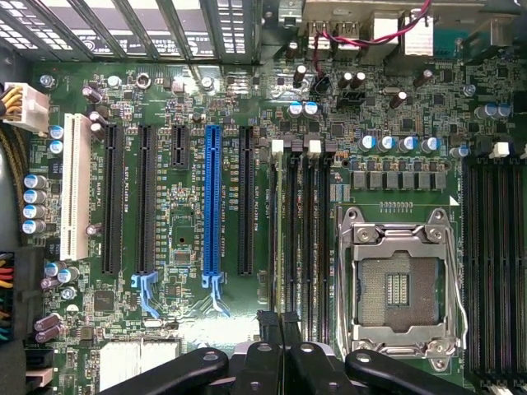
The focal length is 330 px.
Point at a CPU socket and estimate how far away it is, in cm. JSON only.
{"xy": [398, 284], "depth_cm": 20.5}
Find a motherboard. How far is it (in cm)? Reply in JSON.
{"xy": [190, 107], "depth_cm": 20.8}
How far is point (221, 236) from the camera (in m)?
0.206
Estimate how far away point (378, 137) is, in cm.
21.1
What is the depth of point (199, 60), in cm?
20.6
